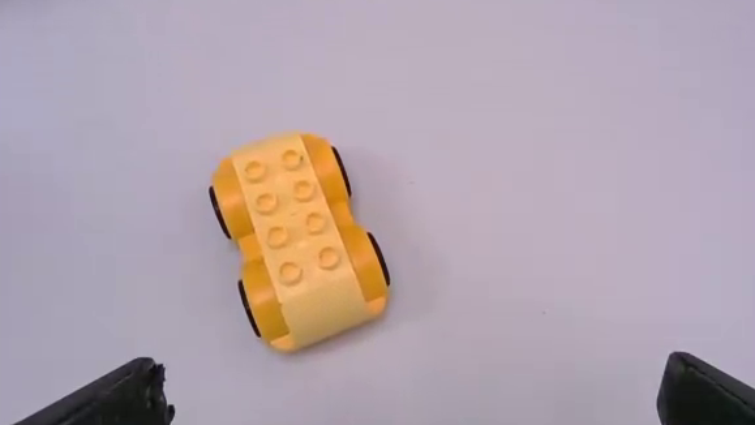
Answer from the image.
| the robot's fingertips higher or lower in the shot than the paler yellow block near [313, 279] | lower |
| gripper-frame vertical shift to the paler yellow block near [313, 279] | down: 4.3 cm |
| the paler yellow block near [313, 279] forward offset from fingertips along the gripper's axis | 9.5 cm |
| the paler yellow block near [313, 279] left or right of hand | left |
